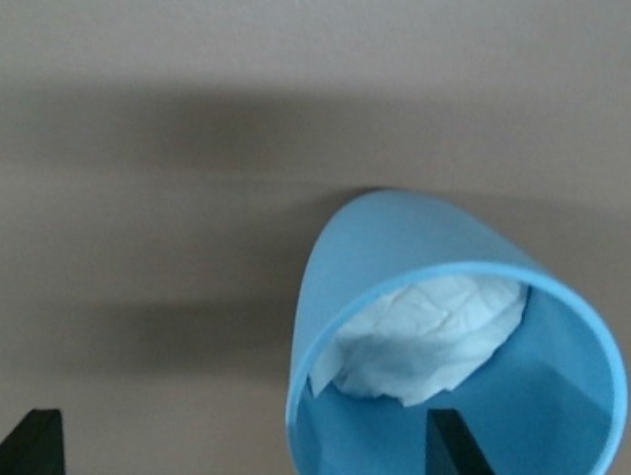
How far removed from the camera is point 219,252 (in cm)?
24.2

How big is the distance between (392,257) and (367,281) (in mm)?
13

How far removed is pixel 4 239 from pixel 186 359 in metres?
0.085

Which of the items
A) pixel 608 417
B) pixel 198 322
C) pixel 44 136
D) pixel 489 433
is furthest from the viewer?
pixel 198 322

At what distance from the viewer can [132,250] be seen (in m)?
0.240

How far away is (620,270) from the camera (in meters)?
0.254

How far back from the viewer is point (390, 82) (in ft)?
0.733

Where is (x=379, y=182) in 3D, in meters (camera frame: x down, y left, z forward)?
(-0.021, -0.023, 0.236)

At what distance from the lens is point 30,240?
236 millimetres

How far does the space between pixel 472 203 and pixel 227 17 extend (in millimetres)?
113

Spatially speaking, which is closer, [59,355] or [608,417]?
[608,417]

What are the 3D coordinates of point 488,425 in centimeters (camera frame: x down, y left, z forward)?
(5.6, -5.2, 19.8)

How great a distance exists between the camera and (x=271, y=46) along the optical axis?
0.711 feet

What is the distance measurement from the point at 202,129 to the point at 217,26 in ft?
0.121

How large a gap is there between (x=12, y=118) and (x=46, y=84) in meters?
0.018

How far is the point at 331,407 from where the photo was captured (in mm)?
201

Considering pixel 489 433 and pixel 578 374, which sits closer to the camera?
pixel 578 374

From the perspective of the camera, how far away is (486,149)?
23.4cm

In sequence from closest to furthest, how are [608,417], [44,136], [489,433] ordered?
[608,417], [489,433], [44,136]

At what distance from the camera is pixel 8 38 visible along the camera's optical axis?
0.691ft

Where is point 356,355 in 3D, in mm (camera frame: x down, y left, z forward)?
(37, -13, 208)

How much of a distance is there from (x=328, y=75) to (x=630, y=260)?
13.8 cm

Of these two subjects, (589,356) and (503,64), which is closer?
(589,356)
